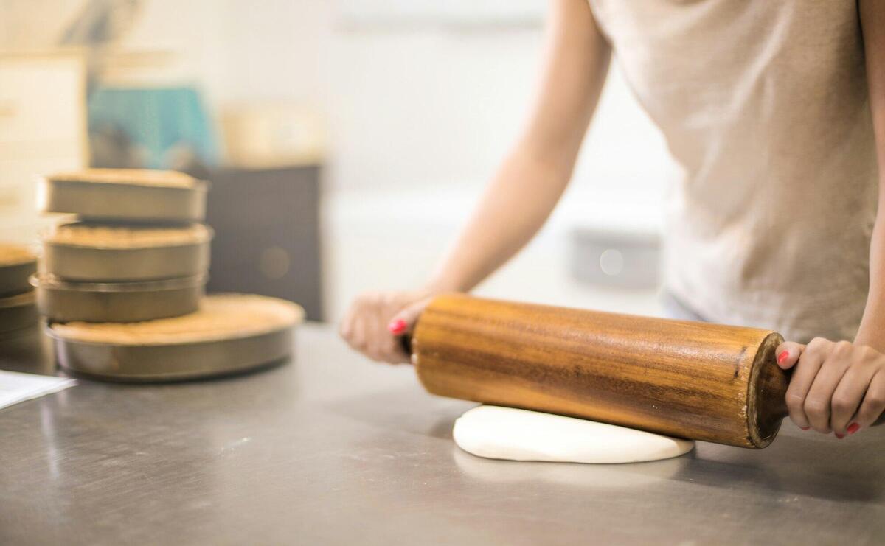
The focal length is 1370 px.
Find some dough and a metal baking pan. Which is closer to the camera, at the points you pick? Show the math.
Dough: at (558, 438), depth: about 118.0 cm
Metal baking pan: at (172, 357), depth: about 140.7 cm
Comparison: 118.0 < 140.7
Closer to the camera: dough
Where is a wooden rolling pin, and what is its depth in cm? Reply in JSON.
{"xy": [605, 368], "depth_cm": 117.1}
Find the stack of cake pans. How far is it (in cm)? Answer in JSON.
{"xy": [145, 283], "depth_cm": 145.3}
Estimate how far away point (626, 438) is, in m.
1.172
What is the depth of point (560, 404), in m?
1.208
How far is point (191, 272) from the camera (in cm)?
148.9
